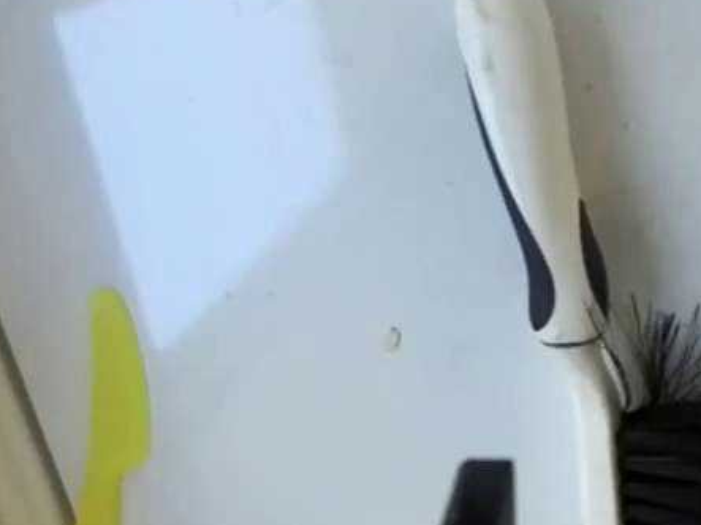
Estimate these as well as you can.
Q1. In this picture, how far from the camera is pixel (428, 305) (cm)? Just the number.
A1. 38.6

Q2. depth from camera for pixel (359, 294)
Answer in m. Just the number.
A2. 0.394

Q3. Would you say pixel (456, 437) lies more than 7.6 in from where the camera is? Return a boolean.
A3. true

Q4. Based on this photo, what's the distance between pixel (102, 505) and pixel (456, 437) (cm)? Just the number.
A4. 15.3

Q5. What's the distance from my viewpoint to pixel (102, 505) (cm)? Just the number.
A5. 47.4

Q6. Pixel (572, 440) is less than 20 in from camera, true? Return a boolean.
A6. true

